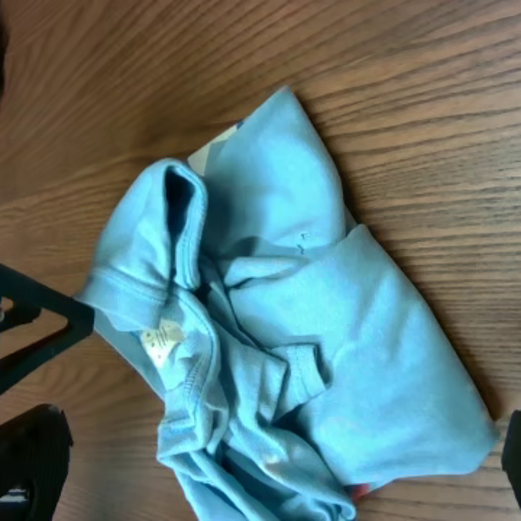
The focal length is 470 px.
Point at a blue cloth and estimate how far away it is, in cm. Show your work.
Location: (267, 317)
Endpoints: (164, 161), (352, 484)
Size in the image = √((352 − 164)² + (484 − 161)²) = 374 px
Actual size ≈ 18.2 cm
Depth = focal length × actual size / size in the image = 470 × 18.2 / 374 = 22.9 cm
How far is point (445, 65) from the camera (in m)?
0.21
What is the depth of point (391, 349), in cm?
20.7
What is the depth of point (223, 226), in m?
0.26
